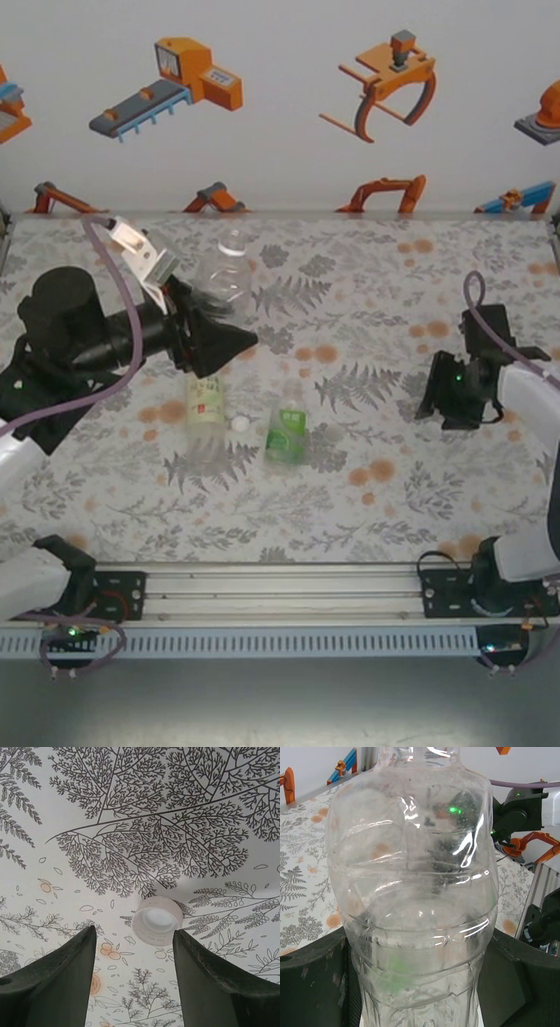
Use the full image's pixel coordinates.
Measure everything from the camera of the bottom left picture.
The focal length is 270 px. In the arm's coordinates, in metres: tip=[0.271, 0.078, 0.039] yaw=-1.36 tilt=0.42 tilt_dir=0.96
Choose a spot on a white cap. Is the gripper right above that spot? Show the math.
White cap: at (157, 919)
Where the gripper would land: (145, 910)
Error right in the picture ≈ 0.009 m
Error up in the picture ≈ -0.008 m
Picture right, in the arm's axes = (cos(yaw), sin(yaw)) = (cos(-1.36), sin(-1.36)) = (0.209, -0.978)
Picture up, in the arm's axes = (-sin(yaw), cos(yaw)) = (0.978, 0.209)
Move = error right × picture right + error up × picture up = 0.009 × (0.209, -0.978) + (-0.008) × (0.978, 0.209) = (-0.006, -0.010) m
New position = tip + move = (0.271, 0.078) + (-0.006, -0.010) = (0.265, 0.068) m
Length of the move = √((-0.006)² + (-0.010)²) = 0.012 m
Lined up (within 0.02 m)? 0.012 < 0.02, so yes
